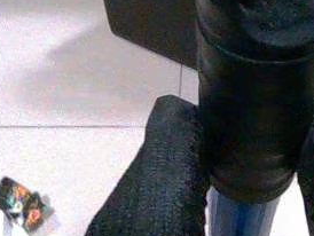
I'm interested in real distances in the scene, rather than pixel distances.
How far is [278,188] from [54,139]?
816 millimetres

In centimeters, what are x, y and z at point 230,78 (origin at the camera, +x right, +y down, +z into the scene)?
(1.2, -0.7, 7.6)

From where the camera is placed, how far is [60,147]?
877mm

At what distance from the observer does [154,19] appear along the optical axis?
0.920 m

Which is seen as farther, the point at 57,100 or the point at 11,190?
the point at 57,100

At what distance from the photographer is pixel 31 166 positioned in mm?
858

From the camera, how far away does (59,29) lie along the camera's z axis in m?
1.078

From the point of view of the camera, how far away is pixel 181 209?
6.6 centimetres

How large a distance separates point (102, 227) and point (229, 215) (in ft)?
0.167

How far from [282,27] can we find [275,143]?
0.027 meters

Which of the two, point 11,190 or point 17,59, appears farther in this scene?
point 17,59

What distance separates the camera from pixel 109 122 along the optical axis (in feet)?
2.951

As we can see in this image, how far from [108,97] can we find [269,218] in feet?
2.706

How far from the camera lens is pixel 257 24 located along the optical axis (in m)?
0.068

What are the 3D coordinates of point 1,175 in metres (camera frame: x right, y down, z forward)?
(-0.264, 0.098, 0.854)

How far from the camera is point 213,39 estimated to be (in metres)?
0.072

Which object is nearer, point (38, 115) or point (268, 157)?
point (268, 157)
